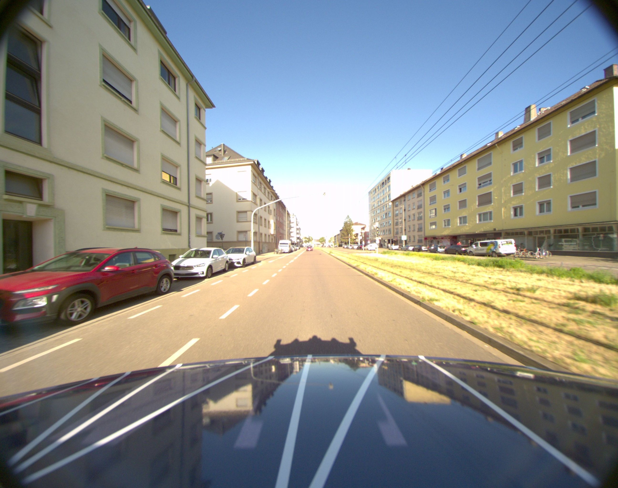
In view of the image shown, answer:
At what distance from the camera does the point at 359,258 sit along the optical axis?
22431mm

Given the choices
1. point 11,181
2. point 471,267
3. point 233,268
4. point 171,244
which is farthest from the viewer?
point 233,268

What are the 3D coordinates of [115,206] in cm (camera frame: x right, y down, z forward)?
(-917, -188, 1020)

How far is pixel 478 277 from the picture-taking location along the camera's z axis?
364 inches

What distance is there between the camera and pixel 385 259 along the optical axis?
20.8 metres

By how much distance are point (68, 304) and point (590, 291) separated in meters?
13.6

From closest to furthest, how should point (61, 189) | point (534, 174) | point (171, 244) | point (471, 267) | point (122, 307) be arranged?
point (122, 307) → point (61, 189) → point (471, 267) → point (171, 244) → point (534, 174)

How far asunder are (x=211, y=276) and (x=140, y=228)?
4356mm

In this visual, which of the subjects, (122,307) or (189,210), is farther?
(189,210)

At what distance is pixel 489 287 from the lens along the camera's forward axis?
726 centimetres

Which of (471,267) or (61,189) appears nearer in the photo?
(61,189)

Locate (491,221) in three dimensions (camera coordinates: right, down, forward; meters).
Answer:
(26.17, -3.51, 31.26)

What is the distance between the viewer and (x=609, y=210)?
18.9m

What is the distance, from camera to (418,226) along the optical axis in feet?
174

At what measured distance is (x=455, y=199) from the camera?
39.0 m

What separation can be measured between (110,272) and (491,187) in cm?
4148

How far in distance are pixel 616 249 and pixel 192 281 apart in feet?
107

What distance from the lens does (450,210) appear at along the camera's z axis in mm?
41093

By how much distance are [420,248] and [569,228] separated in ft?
70.1

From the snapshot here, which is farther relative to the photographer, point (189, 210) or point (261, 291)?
point (189, 210)

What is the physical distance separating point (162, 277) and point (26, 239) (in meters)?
4.89

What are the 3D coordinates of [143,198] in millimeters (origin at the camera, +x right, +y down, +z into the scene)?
(-8976, -2566, 11672)

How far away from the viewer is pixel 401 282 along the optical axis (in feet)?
27.9
